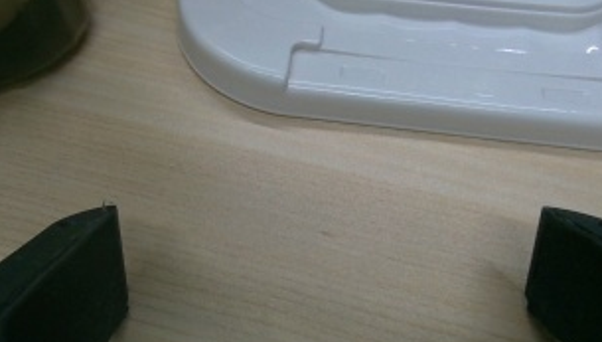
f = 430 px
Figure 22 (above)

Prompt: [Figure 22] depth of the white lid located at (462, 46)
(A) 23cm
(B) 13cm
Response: B

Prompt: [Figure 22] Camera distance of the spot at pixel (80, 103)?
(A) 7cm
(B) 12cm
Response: B

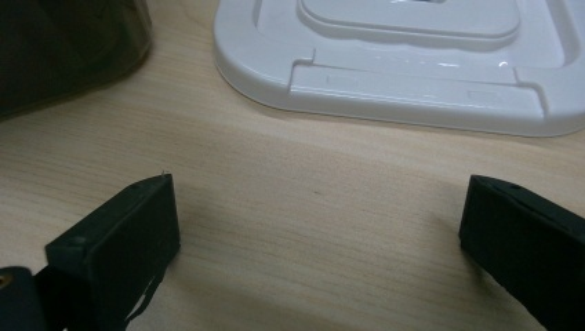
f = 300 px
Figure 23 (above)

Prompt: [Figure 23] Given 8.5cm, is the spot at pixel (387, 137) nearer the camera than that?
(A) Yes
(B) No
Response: B

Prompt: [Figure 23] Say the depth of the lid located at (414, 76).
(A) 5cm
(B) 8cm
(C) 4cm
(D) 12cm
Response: D

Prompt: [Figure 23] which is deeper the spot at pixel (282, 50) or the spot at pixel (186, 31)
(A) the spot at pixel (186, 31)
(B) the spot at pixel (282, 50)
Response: A

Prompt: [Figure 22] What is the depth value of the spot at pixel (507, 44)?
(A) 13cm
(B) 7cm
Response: A

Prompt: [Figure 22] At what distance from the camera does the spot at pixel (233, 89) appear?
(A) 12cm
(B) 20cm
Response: A

